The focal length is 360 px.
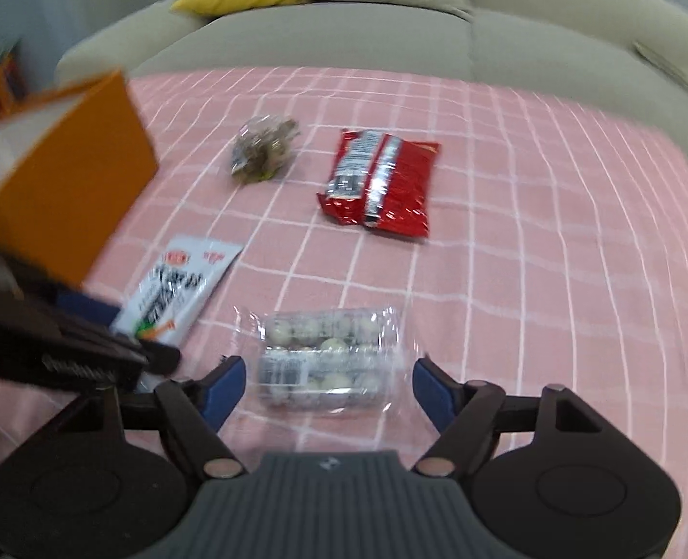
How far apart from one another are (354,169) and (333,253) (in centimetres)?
6.4

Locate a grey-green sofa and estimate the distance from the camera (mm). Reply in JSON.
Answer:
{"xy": [384, 25], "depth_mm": 568}

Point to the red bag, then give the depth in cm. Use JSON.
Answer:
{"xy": [379, 179], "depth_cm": 24.5}

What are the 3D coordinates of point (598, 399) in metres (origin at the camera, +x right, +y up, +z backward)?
(0.151, -0.071, -0.167)

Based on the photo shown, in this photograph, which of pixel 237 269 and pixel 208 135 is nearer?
pixel 237 269

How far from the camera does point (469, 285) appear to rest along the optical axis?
0.715 ft

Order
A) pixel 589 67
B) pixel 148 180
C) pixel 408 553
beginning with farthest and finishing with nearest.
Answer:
pixel 589 67 → pixel 148 180 → pixel 408 553

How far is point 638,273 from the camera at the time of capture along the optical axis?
0.215m

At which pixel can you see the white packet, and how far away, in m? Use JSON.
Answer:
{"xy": [176, 291], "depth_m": 0.220}

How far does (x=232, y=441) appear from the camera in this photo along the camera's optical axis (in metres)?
0.168

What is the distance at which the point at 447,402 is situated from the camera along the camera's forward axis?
0.100m

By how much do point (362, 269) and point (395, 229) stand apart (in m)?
0.035

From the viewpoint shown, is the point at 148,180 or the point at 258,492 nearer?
the point at 258,492

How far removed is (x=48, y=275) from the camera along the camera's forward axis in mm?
154

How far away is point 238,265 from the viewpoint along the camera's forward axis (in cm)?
23.7

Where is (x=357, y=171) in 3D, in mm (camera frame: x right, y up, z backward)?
(10, 77, -250)

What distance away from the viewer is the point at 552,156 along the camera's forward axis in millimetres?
301

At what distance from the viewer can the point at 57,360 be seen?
0.089m

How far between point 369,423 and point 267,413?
5.3 centimetres

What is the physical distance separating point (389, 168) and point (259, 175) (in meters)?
0.109

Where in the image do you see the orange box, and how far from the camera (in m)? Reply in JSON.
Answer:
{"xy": [61, 179], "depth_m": 0.197}

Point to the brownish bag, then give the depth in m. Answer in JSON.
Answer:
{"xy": [264, 145], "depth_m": 0.273}
